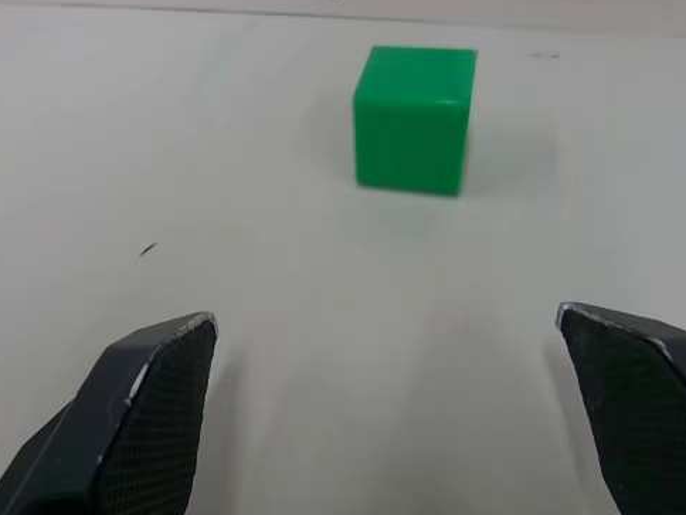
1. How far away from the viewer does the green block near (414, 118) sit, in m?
0.140 meters
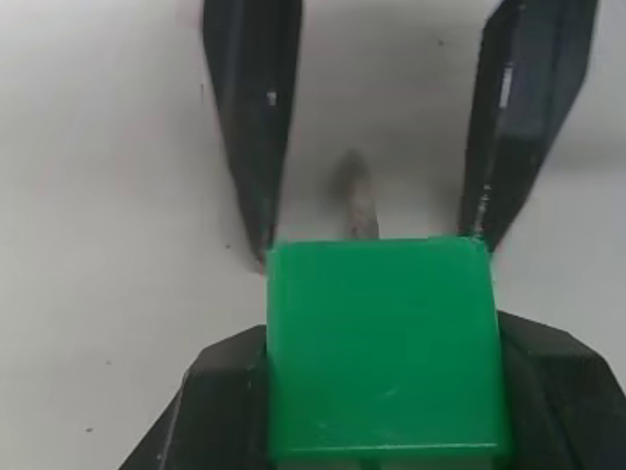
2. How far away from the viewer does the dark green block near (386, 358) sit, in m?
0.082 meters
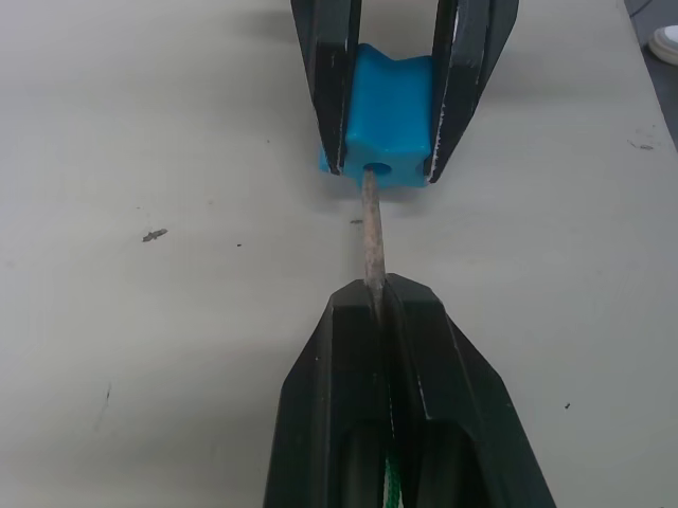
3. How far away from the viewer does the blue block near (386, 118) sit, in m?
0.102 meters
